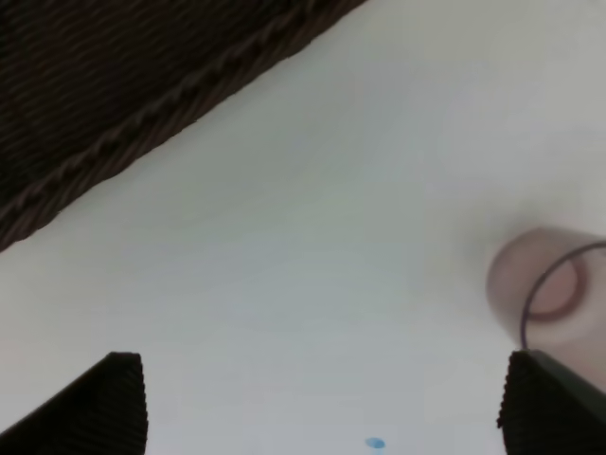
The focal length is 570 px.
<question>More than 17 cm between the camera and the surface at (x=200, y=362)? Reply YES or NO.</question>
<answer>YES.</answer>
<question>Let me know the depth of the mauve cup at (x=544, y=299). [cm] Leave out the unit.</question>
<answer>31.4</answer>
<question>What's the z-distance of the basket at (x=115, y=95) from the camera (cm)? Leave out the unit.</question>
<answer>32.1</answer>
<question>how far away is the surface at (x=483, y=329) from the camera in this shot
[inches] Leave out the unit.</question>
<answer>12.8</answer>
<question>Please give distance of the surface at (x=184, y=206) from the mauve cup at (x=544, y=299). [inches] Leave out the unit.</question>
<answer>8.2</answer>
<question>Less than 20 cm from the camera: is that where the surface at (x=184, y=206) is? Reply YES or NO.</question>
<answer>NO.</answer>
